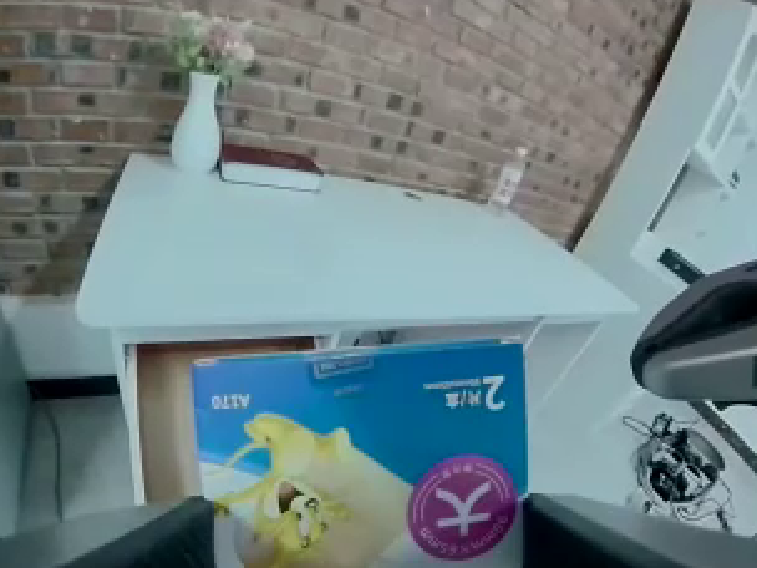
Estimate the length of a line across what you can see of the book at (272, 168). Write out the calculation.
Actual size ~ 23.1 cm
Opposite edges: (219, 162), (321, 174)
Size in pixels = sqrt((321 - 219)**2 + (174 - 162)**2) = 103 px
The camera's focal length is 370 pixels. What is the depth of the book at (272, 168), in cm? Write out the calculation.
Distance from the camera = focal length * actual size / size in pixels = 370 * 23.1 / 103 = 83.0 cm
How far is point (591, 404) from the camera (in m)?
1.677
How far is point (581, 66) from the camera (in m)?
1.157
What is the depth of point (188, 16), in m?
0.575
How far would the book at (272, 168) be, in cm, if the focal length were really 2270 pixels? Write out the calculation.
Distance from the camera = focal length * actual size / size in pixels = 2270 * 23.1 / 103 = 509.1 cm
